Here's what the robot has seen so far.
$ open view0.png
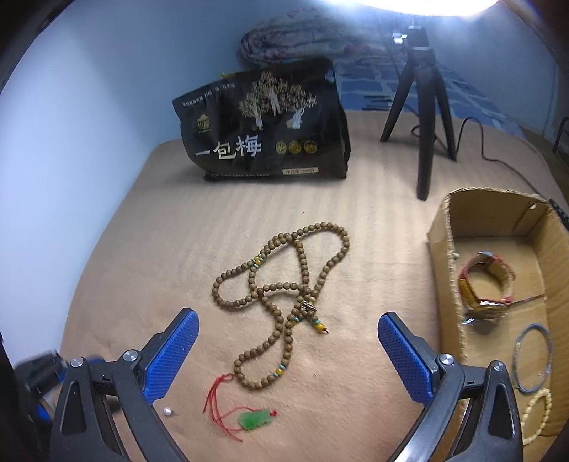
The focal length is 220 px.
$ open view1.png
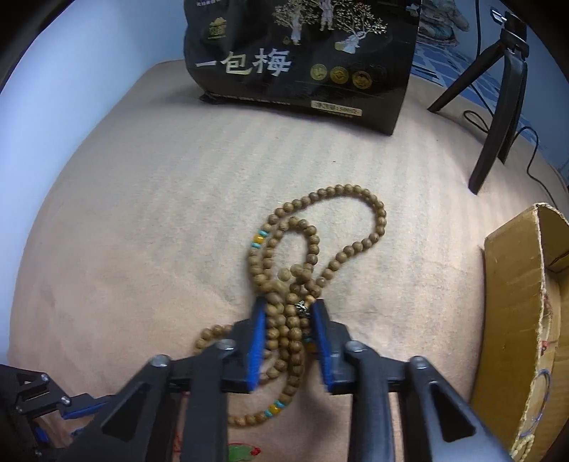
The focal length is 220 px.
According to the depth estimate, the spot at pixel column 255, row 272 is 4.6 inches from the camera.
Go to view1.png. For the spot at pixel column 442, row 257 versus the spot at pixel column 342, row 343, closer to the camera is the spot at pixel column 342, row 343.
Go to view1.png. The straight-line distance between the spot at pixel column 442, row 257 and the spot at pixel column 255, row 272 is 4.7 inches.
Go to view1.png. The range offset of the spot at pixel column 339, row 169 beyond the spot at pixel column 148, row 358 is 1.8 inches.
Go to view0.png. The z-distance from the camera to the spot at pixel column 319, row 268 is 8.2 inches.
